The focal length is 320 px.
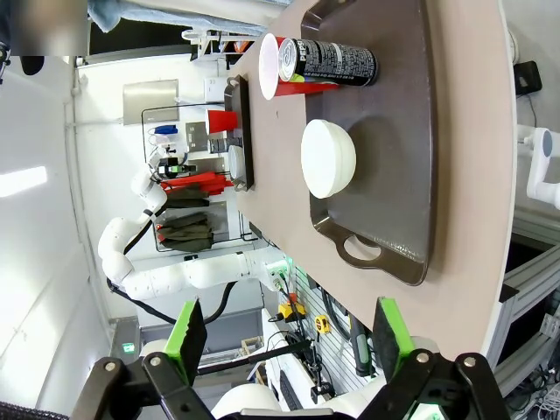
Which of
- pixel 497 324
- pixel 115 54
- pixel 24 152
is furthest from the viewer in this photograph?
pixel 115 54

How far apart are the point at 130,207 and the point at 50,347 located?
2.317 m

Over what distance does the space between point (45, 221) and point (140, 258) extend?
1.869 m

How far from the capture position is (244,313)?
525.9 centimetres

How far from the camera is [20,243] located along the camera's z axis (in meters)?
2.220

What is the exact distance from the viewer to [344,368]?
2.902 feet

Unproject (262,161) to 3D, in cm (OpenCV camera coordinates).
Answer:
(-6.2, -16.0, 90.4)

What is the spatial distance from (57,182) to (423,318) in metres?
4.114

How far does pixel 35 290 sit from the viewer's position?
2.380 metres

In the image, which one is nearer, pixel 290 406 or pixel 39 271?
pixel 290 406

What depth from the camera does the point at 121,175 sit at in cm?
405.4

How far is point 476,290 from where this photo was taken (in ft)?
0.882

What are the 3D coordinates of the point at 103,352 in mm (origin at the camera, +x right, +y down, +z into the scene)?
(-2769, 2073, 4017)

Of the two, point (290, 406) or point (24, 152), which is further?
point (24, 152)

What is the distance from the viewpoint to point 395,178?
36.6 centimetres

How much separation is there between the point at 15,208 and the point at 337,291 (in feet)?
9.976

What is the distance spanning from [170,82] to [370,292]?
4397 millimetres

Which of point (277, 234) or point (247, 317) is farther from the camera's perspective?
point (247, 317)

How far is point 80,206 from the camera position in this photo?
150.23 inches

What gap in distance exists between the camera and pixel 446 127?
281 mm

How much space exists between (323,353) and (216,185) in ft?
12.432

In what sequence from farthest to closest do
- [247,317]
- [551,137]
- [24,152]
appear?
[247,317]
[24,152]
[551,137]

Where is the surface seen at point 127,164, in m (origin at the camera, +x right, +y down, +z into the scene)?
(-2.203, -0.730, 4.050)
